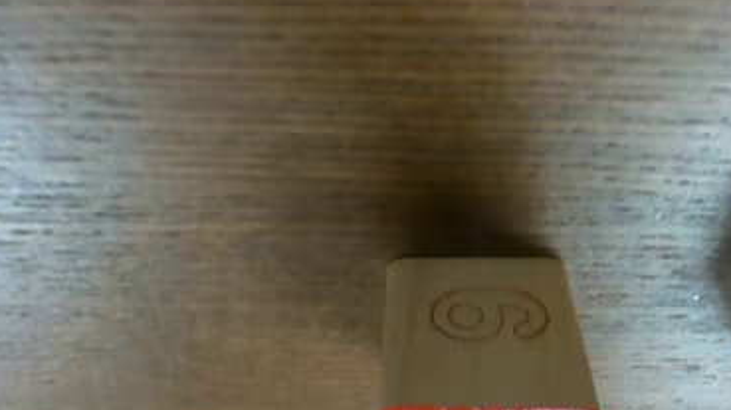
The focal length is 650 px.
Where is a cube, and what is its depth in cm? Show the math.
Position in the image: (492, 407)
Opposite edges: (383, 388), (593, 388)
Size in pixels = 593 - 383 = 210 px
Actual size: about 2.9 cm
Depth = focal length * actual size / size in pixels = 650 * 2.9 / 210 = 9.0 cm
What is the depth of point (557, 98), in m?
0.090
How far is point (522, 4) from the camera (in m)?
0.082
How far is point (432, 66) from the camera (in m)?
0.088
